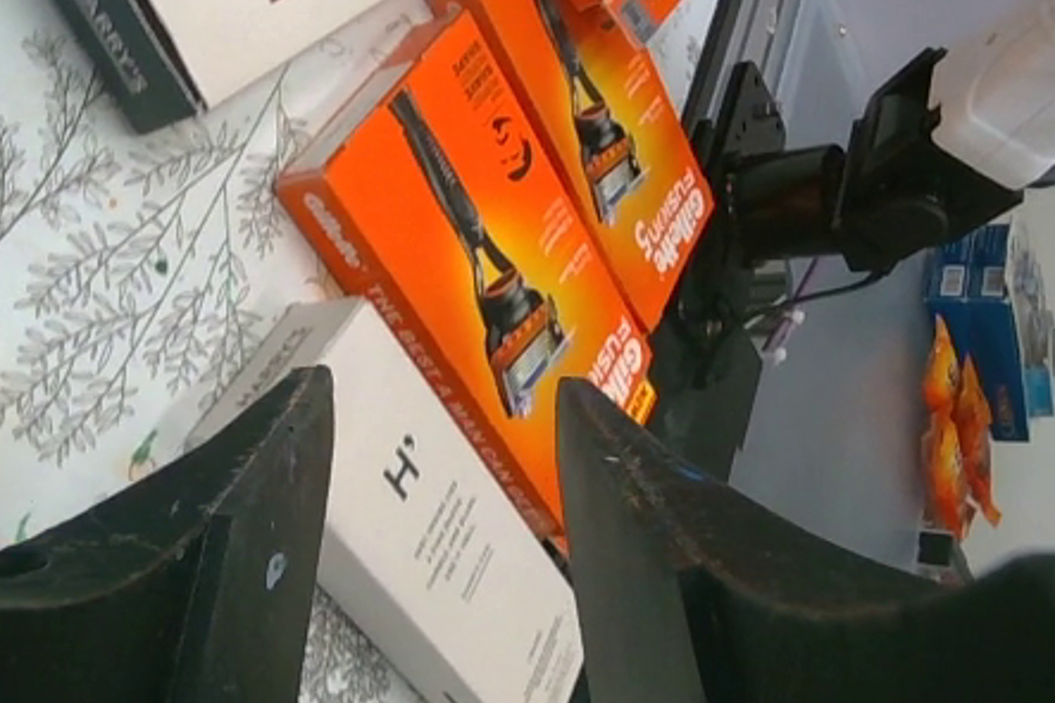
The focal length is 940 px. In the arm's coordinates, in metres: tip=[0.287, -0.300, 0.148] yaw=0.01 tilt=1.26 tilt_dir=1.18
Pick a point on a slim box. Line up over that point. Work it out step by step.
Slim box: pixel (594, 94)
Where the gripper would land: (51, 414)
Error right in the image ~ 0.212 m
Error up in the image ~ 0.143 m
Image right, in the arm's axes = (cos(yaw), sin(yaw)) = (cos(0.01), sin(0.01)) = (1.000, 0.010)
Image up, in the arm's axes = (-sin(yaw), cos(yaw)) = (-0.010, 1.000)
Move = error right * image right + error up * image up = 0.212 * (1.000, 0.010) + 0.143 * (-0.010, 1.000) = (0.211, 0.145) m
New position = tip + move = (0.287, -0.300) + (0.211, 0.145) = (0.498, -0.155) m
Length of the move = sqrt(0.211**2 + 0.145**2) = 0.256 m
Lined up to begin with (within 0.02 m)? 0.256 >= 0.02, so no
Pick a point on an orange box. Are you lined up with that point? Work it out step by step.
Orange box: pixel (429, 198)
Where the gripper would land: (51, 414)
Error right in the image ~ 0.110 m
Error up in the image ~ 0.075 m
Image right, in the arm's axes = (cos(yaw), sin(yaw)) = (cos(0.01), sin(0.01)) = (1.000, 0.010)
Image up, in the arm's axes = (-sin(yaw), cos(yaw)) = (-0.010, 1.000)
Move = error right * image right + error up * image up = 0.110 * (1.000, 0.010) + 0.075 * (-0.010, 1.000) = (0.109, 0.076) m
New position = tip + move = (0.287, -0.300) + (0.109, 0.076) = (0.396, -0.224) m
Length of the move = sqrt(0.109**2 + 0.076**2) = 0.133 m
Lined up (within 0.02 m)? 0.133 >= 0.02, so no
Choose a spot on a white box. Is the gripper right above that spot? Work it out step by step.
White box: pixel (434, 568)
Where the gripper would land: (51, 414)
Error right in the image ~ 0.106 m
Error up in the image ~ -0.042 m
Image right, in the arm's axes = (cos(yaw), sin(yaw)) = (cos(0.01), sin(0.01)) = (1.000, 0.010)
Image up, in the arm's axes = (-sin(yaw), cos(yaw)) = (-0.010, 1.000)
Move = error right * image right + error up * image up = 0.106 * (1.000, 0.010) + (-0.042) * (-0.010, 1.000) = (0.106, -0.041) m
New position = tip + move = (0.287, -0.300) + (0.106, -0.041) = (0.393, -0.341) m
Length of the move = sqrt(0.106**2 + (-0.041)**2) = 0.114 m
Lined up (within 0.02 m)? 0.114 >= 0.02, so no
